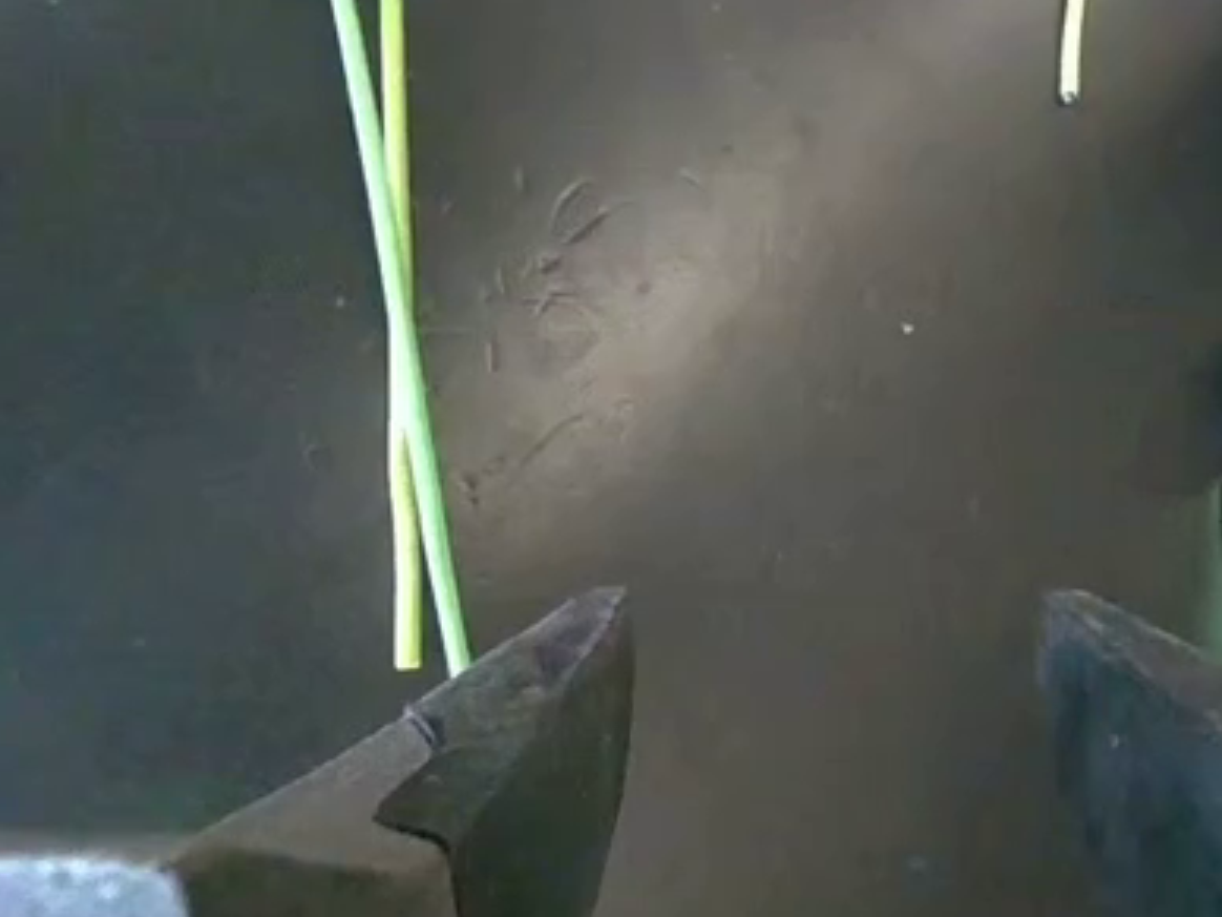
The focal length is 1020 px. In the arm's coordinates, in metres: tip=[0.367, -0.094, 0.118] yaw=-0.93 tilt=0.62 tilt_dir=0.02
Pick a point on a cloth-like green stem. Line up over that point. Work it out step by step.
Cloth-like green stem: at (411, 423)
Going straight down, the gripper lands at: (594, 630)
Error right in the image ≈ -0.038 m
Error up in the image ≈ 0.042 m
Image right, in the arm's axes = (cos(yaw), sin(yaw)) = (cos(-0.93), sin(-0.93)) = (0.598, -0.802)
Image up, in the arm's axes = (-sin(yaw), cos(yaw)) = (0.802, 0.598)
Move = error right · image right + error up · image up = -0.038 · (0.598, -0.802) + 0.042 · (0.802, 0.598) = (0.011, 0.056) m
New position = tip + move = (0.367, -0.094) + (0.011, 0.056) = (0.378, -0.038) m
Distance to move = √(0.011² + 0.056²) = 0.057 m
Lined up before moving (within 0.02 m)? 0.057 ≥ 0.02, so no
